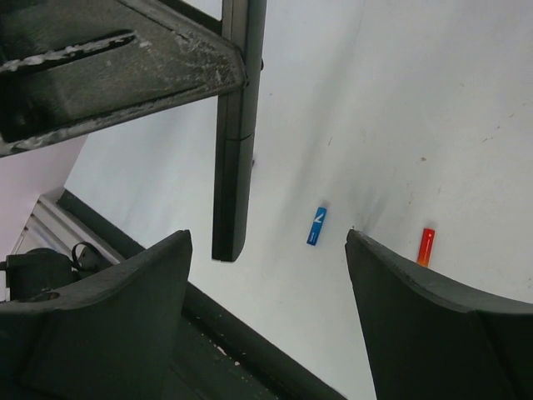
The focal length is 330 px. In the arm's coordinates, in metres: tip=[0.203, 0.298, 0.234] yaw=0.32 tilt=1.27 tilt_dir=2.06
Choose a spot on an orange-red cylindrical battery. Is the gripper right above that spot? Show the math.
Orange-red cylindrical battery: pixel (428, 237)
Where the gripper would land: (267, 238)
Error right in the picture: about 0.057 m
Error up in the picture: about 0.036 m
Picture right, in the arm's axes = (cos(yaw), sin(yaw)) = (cos(0.32), sin(0.32)) = (0.949, 0.315)
Picture up, in the arm's axes = (-sin(yaw), cos(yaw)) = (-0.315, 0.949)
Move = error right * picture right + error up * picture up = 0.057 * (0.949, 0.315) + 0.036 * (-0.315, 0.949) = (0.043, 0.052) m
Target = tip + move = (0.203, 0.298) + (0.043, 0.052) = (0.246, 0.350) m
Length of the move = sqrt(0.043^2 + 0.052^2) = 0.067 m
Lined up (within 0.02 m)? 0.067 >= 0.02, so no
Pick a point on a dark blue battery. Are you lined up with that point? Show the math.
Dark blue battery: pixel (321, 212)
Where the gripper would land: (267, 238)
Error right in the picture: about -0.047 m, ignoring height (the point only appears right of the landing spot because of the viewpoint)
Error up in the picture: about 0.075 m
Picture right, in the arm's axes = (cos(yaw), sin(yaw)) = (cos(0.32), sin(0.32)) = (0.949, 0.315)
Picture up, in the arm's axes = (-sin(yaw), cos(yaw)) = (-0.315, 0.949)
Move = error right * picture right + error up * picture up = -0.047 * (0.949, 0.315) + 0.075 * (-0.315, 0.949) = (-0.068, 0.056) m
Target = tip + move = (0.203, 0.298) + (-0.068, 0.056) = (0.135, 0.354) m
Length of the move = sqrt((-0.068)^2 + 0.056^2) = 0.088 m
Lined up (within 0.02 m)? 0.088 >= 0.02, so no
